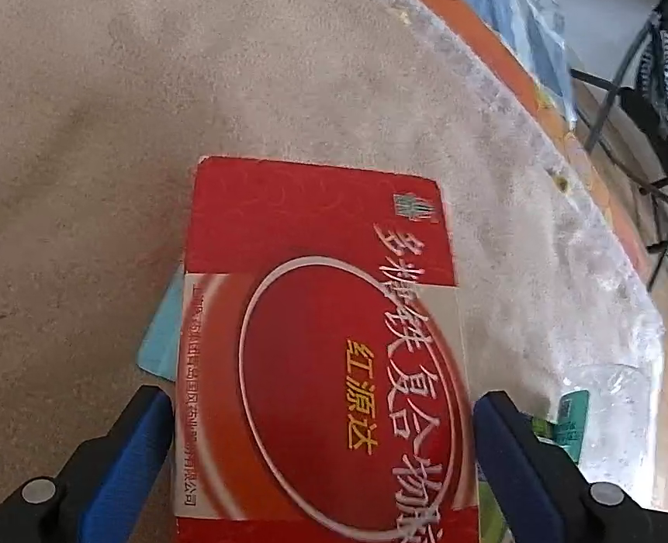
<question>Work out how far the spot at pixel (243, 199) is from the camera's viewpoint. Report lengths in mm. Roughly is fine. Reply in plain English.</question>
<answer>The camera is 128 millimeters from the spot at pixel (243, 199).</answer>
<question>Work out how far the spot at pixel (294, 354) is from the camera's viewpoint. Report lengths in mm. Roughly is fine. Reply in plain English.</question>
<answer>The camera is 112 millimeters from the spot at pixel (294, 354).</answer>
<question>Work out how far the spot at pixel (545, 13) is from the camera's viewpoint. Report lengths in mm. Roughly is fine. Reply in plain English.</question>
<answer>The camera is 574 millimeters from the spot at pixel (545, 13).</answer>
<question>Work out how far the spot at pixel (618, 156) is from the camera's viewpoint. Report lengths in mm. Roughly is fine. Reply in plain English.</question>
<answer>The camera is 1523 millimeters from the spot at pixel (618, 156).</answer>
<question>Work out how far the spot at pixel (259, 2) is from the camera's viewpoint. Report lengths in mm. Roughly is fine. Reply in plain English.</question>
<answer>The camera is 185 millimeters from the spot at pixel (259, 2).</answer>
<question>Work out how far the spot at pixel (626, 452) is from the camera's viewpoint. Report lengths in mm. Roughly is fine. Reply in plain English.</question>
<answer>The camera is 304 millimeters from the spot at pixel (626, 452).</answer>
<question>Quick one: depth of the spot at pixel (17, 525) in mm? Roughly is fine. Reply in plain English.</question>
<answer>It's about 60 millimeters away.</answer>
<question>What is the Euclidean distance between the spot at pixel (294, 354) and the spot at pixel (618, 156) in mm? Roughly is fine. Reply in plain English.</question>
<answer>approx 1832 millimeters</answer>
